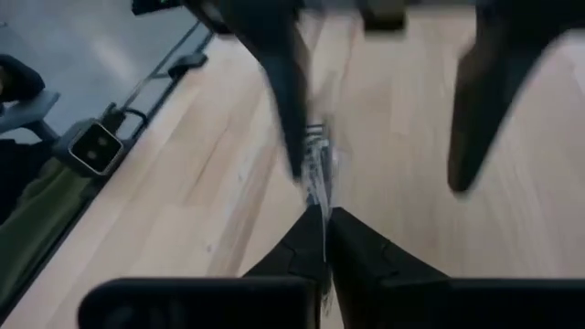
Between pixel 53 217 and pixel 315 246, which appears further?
pixel 53 217

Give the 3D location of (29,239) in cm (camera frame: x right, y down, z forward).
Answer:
(-24.8, 6.8, 27.9)

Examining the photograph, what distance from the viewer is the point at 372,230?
0.273ft

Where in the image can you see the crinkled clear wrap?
[318, 169]

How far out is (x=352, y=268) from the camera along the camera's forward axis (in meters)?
0.07

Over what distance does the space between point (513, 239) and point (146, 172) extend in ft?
1.01

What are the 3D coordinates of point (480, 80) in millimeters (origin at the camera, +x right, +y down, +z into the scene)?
(66, -31, 106)

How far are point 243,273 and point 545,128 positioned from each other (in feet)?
0.79

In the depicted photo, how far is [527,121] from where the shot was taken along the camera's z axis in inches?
8.78

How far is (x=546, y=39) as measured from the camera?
9.7 cm

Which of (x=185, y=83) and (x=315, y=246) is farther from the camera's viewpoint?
(x=185, y=83)

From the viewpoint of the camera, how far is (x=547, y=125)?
0.709 feet

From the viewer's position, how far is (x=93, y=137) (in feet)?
0.97

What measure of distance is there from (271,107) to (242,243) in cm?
15.4

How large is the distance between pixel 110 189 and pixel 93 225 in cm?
4.1

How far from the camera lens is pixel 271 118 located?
0.30 metres

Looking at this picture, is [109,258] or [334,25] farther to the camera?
[334,25]

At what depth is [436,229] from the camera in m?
0.19
